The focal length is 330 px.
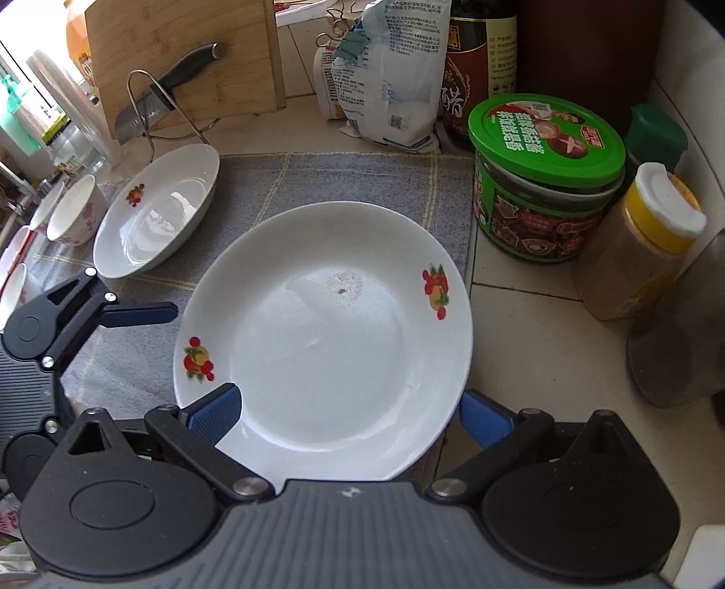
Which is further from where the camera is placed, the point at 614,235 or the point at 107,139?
the point at 107,139

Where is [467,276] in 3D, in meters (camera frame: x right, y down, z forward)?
(0.077, -0.023, 0.213)

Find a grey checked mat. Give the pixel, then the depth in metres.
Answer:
[345,181], 0.275 metres

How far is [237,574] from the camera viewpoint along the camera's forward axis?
3.4 centimetres

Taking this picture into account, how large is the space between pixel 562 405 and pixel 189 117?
1.451 feet

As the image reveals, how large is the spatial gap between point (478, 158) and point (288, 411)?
188 millimetres

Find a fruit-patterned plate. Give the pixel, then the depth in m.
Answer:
[324,345], 0.192 m

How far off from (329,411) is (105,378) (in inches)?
9.26

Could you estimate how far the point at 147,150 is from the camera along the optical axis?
1.412ft

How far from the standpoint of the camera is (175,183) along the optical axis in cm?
34.0

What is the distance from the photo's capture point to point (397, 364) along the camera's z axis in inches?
6.93

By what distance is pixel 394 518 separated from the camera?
0.157 ft

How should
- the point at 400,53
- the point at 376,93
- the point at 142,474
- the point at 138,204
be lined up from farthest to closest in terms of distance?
the point at 138,204 → the point at 376,93 → the point at 400,53 → the point at 142,474

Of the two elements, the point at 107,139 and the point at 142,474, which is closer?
the point at 142,474

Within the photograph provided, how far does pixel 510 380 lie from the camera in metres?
0.179

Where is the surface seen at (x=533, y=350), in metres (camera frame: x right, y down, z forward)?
(0.110, 0.024, 0.182)

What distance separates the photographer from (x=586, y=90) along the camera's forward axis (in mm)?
159

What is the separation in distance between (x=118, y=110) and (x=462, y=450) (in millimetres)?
576

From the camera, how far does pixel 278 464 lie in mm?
156
